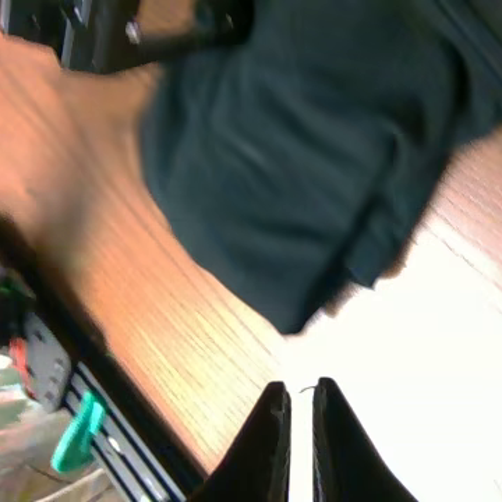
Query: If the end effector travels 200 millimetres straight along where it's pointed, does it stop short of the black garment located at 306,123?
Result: no
